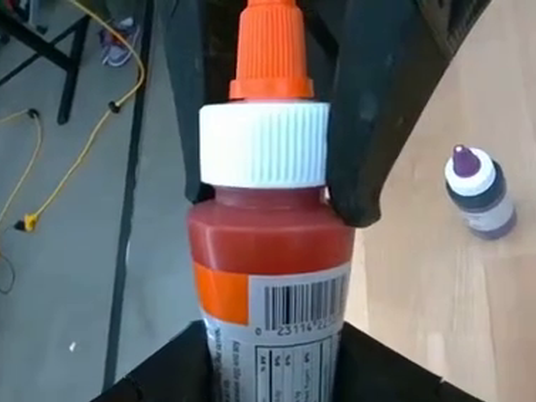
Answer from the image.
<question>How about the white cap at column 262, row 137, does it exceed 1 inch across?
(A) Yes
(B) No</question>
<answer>B</answer>
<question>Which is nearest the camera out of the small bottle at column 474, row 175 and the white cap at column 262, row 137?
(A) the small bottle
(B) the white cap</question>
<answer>B</answer>
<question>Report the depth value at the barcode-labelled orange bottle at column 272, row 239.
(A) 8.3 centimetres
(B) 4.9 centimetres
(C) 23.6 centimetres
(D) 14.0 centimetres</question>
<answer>A</answer>
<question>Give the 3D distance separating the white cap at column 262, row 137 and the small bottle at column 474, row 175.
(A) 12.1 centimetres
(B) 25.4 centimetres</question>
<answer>B</answer>
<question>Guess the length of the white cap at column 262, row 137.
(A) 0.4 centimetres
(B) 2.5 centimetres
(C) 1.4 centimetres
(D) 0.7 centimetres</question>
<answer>B</answer>
